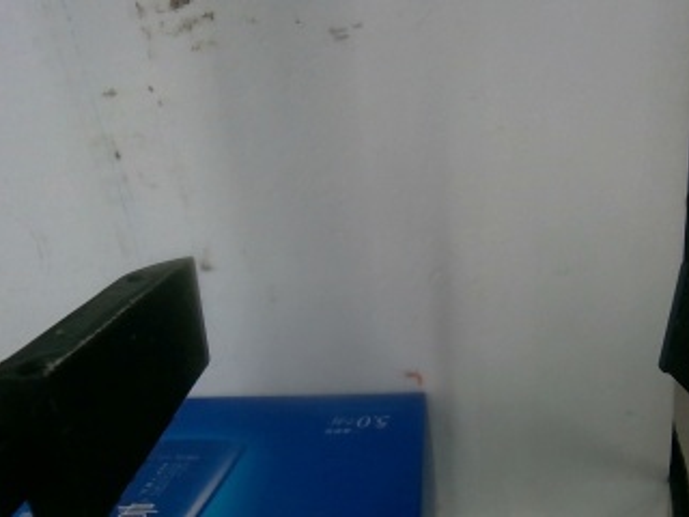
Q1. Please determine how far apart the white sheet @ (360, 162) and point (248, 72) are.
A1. Between the white sheet @ (360, 162) and point (248, 72), the distance is 0.072 meters.

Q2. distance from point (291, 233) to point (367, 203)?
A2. In the real scene, point (291, 233) and point (367, 203) are separated by 0.045 meters, point to point.

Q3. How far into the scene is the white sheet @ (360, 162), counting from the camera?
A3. The distance between the lens and the white sheet @ (360, 162) is 0.242 meters.

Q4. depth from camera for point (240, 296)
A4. In this image, the depth of point (240, 296) is roughly 0.277 meters.

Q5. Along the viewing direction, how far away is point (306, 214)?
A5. Point (306, 214) appears at a camera distance of 0.255 meters.

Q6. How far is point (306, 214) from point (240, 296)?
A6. Going straight from point (306, 214) to point (240, 296) covers 0.065 meters.

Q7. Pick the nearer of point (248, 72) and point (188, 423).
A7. In this photo, of point (248, 72) and point (188, 423), the one closer to the camera is point (248, 72).

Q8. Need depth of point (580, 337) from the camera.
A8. Point (580, 337) lies at roughly 0.246 meters from the camera.

